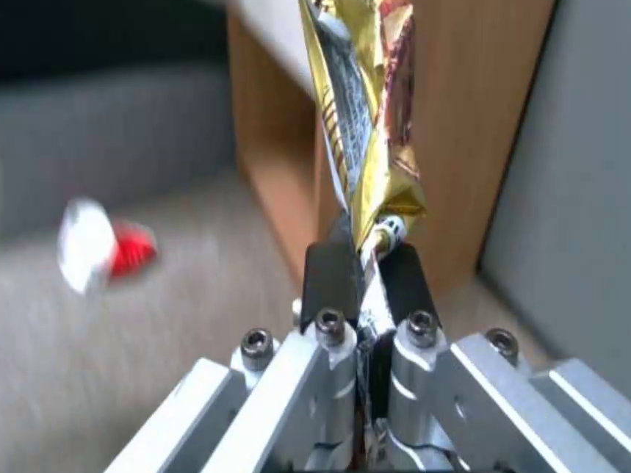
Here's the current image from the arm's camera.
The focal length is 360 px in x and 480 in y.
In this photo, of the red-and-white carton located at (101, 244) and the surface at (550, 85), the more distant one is the red-and-white carton located at (101, 244).
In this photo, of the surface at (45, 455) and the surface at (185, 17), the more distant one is the surface at (185, 17).
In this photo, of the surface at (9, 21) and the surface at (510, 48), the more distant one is the surface at (9, 21).
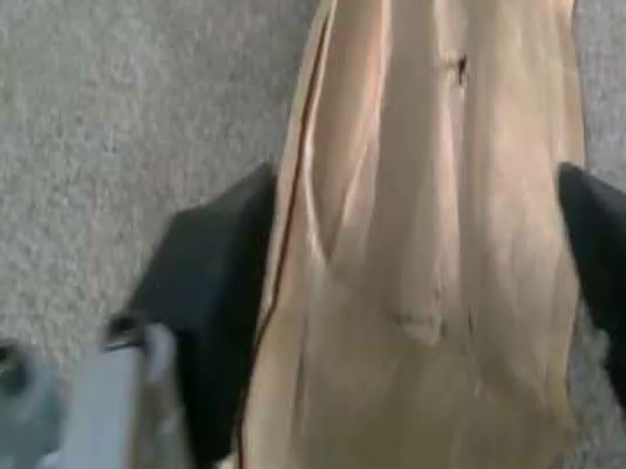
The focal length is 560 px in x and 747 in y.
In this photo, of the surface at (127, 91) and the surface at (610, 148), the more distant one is the surface at (127, 91).
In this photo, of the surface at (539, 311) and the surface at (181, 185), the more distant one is the surface at (181, 185).
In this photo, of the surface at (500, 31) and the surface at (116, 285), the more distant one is the surface at (116, 285).
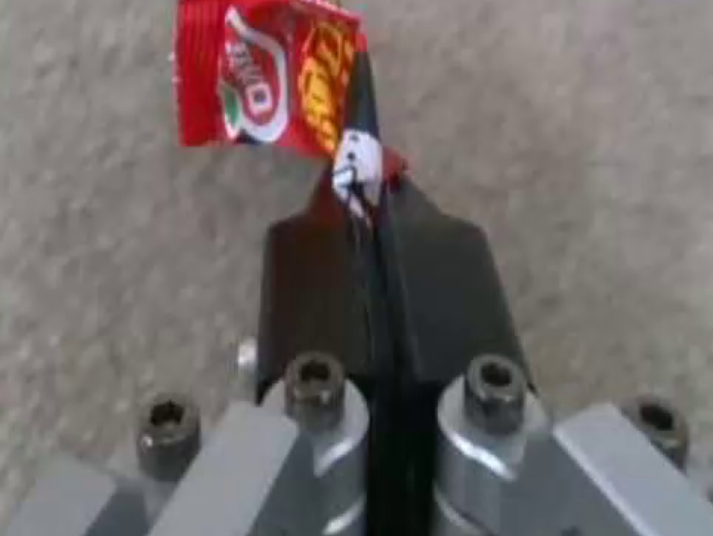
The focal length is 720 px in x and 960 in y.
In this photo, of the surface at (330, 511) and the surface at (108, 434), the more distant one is the surface at (108, 434).
